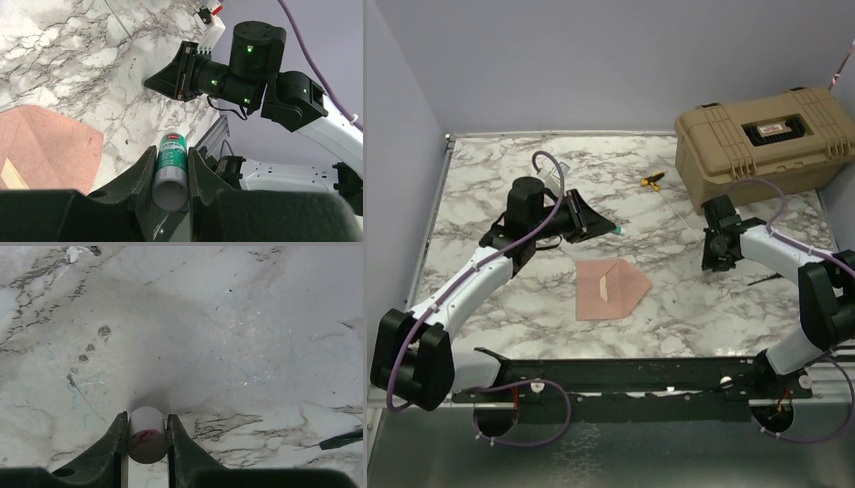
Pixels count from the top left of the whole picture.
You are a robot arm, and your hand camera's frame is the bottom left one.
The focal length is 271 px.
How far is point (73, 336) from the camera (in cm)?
13.8
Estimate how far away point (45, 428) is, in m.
0.17
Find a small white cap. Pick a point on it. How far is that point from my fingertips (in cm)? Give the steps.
Where the fingertips would meet: at (152, 421), depth ≈ 14.9 cm
Small white cap: at (147, 435), depth ≈ 12.4 cm
Ahead = object depth − fingertip depth = 12.4 − 14.9 = -2.5 cm
Right of the fingertips ≈ -0.2 cm
Down from the fingertips ≈ 0.3 cm
Straight-line distance = √(ahead² + right² + down²) = √((-2.5)² + (-0.2)² + 0.3²) = 2.5 cm
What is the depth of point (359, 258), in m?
0.12
